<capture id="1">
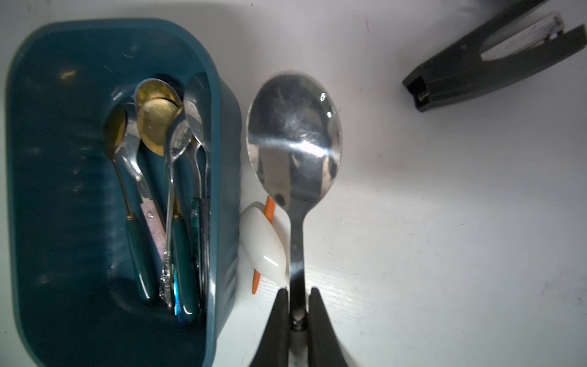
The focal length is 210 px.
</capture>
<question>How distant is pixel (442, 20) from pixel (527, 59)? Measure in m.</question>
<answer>approx. 0.063 m</answer>
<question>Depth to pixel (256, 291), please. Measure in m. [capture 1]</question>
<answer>approx. 0.197 m</answer>
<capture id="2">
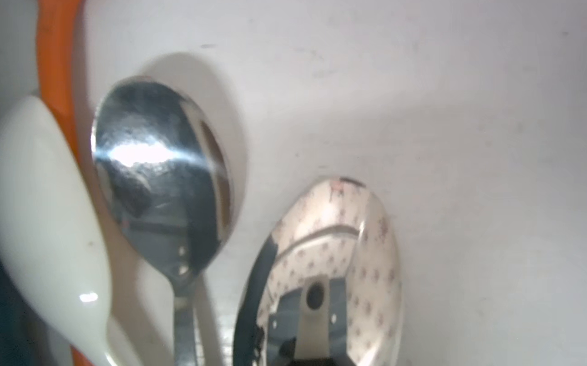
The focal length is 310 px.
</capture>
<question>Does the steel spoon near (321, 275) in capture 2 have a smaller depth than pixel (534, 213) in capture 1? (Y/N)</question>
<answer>Y</answer>
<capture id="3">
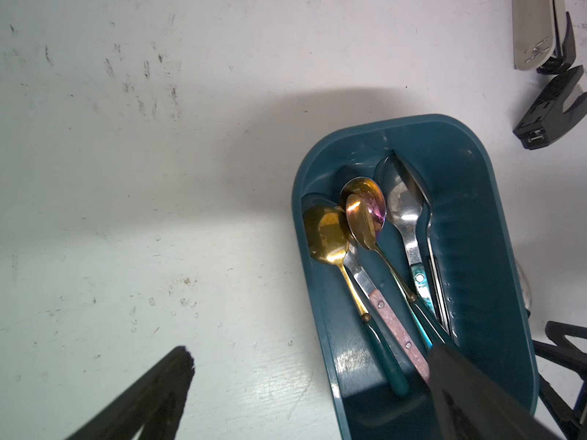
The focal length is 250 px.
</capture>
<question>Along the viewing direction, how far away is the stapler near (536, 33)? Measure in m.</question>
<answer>approx. 0.261 m</answer>
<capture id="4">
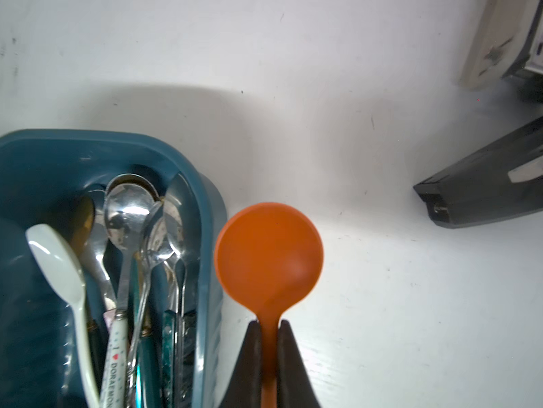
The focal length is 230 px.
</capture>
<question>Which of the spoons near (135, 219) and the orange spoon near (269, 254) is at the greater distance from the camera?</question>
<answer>the spoons</answer>
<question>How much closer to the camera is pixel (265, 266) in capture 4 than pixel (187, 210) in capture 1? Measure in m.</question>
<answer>0.106 m</answer>
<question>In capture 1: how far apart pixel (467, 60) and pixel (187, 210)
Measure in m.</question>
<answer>approx. 0.247 m</answer>
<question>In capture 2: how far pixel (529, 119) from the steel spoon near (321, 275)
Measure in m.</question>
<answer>approx. 0.066 m</answer>
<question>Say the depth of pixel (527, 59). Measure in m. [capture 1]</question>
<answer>approx. 0.140 m</answer>
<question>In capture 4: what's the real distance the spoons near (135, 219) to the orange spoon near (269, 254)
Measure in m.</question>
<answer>approx. 0.134 m</answer>
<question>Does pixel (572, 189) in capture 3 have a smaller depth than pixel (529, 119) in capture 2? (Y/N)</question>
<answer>N</answer>
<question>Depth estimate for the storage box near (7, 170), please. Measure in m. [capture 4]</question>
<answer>approx. 0.150 m</answer>
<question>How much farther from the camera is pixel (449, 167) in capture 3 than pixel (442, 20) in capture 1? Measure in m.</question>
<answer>0.045 m</answer>
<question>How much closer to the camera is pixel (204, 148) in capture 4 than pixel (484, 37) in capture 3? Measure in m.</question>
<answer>0.091 m</answer>
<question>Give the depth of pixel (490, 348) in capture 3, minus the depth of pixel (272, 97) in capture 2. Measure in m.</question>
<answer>0.128 m</answer>
